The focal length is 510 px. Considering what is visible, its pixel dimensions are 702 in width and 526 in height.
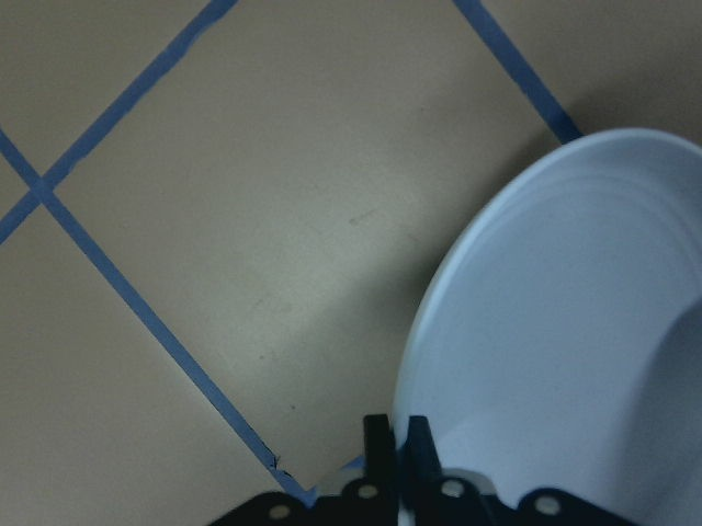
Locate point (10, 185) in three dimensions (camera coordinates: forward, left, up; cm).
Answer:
(29.4, 19.9, 4.6)

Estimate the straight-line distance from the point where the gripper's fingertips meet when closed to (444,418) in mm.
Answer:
36

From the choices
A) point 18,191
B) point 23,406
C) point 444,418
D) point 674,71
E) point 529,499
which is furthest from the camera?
point 23,406

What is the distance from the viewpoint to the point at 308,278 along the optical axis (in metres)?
0.276

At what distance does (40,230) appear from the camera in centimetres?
29.7

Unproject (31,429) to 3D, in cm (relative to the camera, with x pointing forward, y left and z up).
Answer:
(32.2, 20.5, -10.4)

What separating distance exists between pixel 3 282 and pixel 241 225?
0.157 metres

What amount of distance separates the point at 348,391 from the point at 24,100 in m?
0.244

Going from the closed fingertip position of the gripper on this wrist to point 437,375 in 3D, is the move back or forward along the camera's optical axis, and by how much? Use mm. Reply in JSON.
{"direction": "forward", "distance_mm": 25}

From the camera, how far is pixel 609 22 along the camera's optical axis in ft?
0.764

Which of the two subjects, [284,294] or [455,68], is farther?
[284,294]

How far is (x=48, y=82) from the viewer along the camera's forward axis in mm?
280

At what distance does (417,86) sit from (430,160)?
1.45 inches

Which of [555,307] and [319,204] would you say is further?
[319,204]

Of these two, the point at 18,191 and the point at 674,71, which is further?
the point at 18,191

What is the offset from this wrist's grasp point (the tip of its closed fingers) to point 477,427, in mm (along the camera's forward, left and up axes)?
(39, -36, -6)

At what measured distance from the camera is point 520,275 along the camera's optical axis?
0.642ft

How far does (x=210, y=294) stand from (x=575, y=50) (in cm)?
22.4

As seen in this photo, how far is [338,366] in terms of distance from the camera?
0.282 meters

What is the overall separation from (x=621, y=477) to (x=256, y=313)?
0.194 metres

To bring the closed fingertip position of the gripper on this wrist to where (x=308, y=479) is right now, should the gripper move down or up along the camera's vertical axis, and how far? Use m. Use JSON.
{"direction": "down", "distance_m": 0.068}

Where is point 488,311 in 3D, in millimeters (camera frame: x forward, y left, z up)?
(193, -51, -18)

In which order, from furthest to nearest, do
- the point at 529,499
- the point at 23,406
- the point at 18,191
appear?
the point at 23,406
the point at 18,191
the point at 529,499

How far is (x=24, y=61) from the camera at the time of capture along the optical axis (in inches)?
11.02

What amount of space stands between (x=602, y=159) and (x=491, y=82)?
8.0 centimetres

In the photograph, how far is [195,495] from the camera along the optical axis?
311mm

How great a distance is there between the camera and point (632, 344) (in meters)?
0.219
